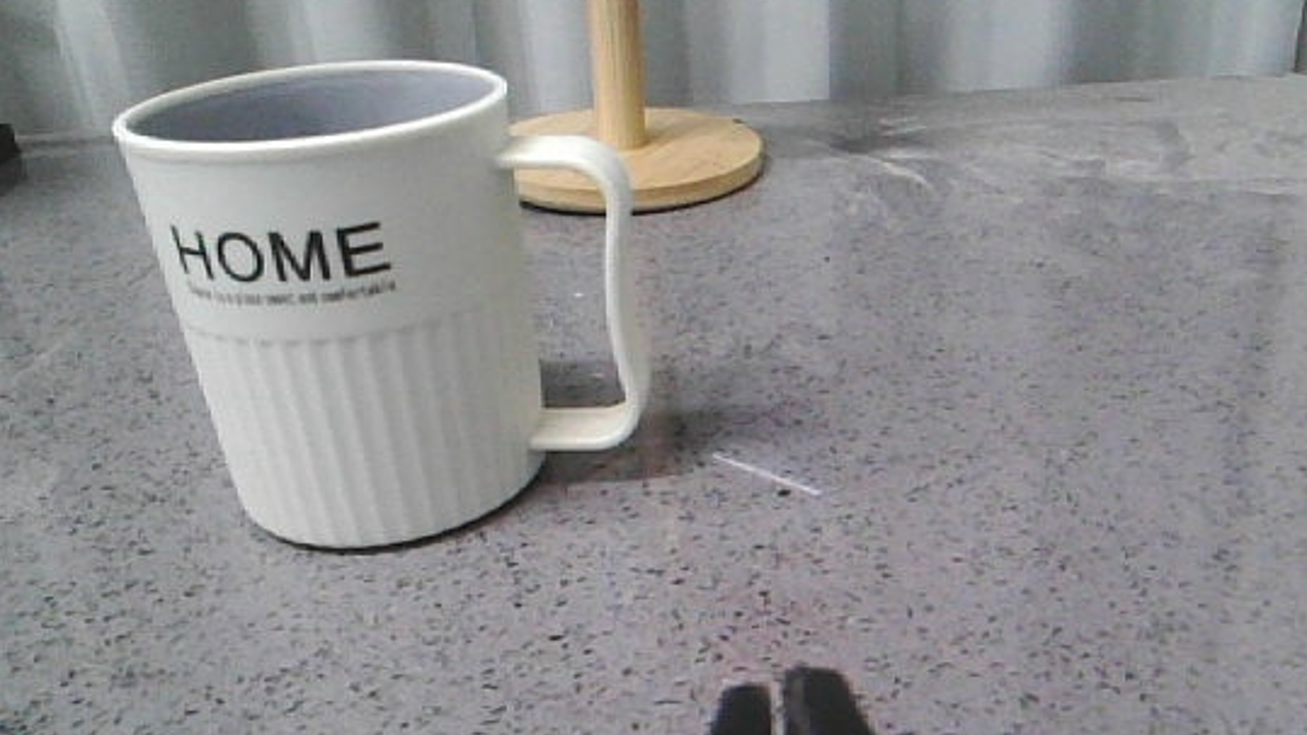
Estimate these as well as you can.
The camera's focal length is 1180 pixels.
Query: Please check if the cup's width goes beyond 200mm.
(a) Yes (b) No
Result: (b) No
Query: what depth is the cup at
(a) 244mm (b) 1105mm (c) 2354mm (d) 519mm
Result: (a) 244mm
